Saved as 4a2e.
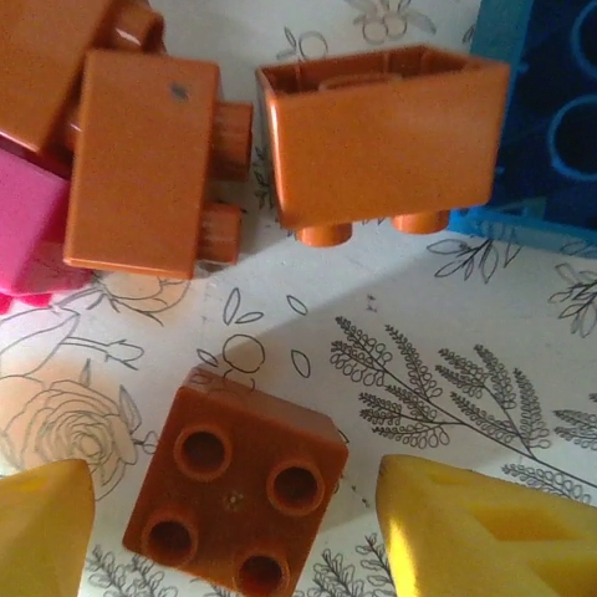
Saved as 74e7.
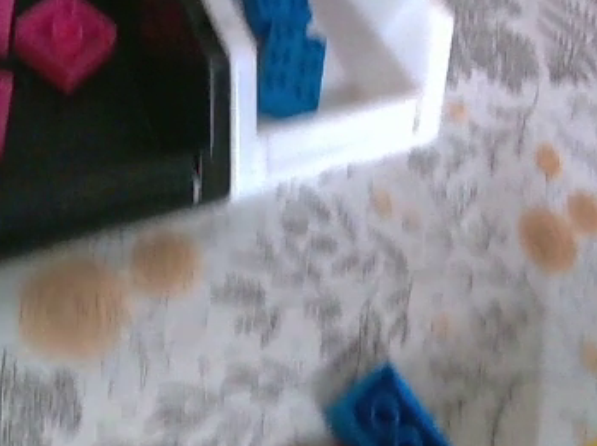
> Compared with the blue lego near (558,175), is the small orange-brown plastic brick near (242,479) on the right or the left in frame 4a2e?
Left.
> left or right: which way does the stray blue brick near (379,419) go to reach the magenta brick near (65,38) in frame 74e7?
Left.
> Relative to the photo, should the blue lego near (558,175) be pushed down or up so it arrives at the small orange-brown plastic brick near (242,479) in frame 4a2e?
Down.
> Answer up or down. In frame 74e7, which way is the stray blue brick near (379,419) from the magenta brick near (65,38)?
Down.
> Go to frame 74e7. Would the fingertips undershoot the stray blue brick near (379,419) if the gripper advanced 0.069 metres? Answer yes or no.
Yes.
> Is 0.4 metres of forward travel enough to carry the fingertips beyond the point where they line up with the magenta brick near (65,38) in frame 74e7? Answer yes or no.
Yes.
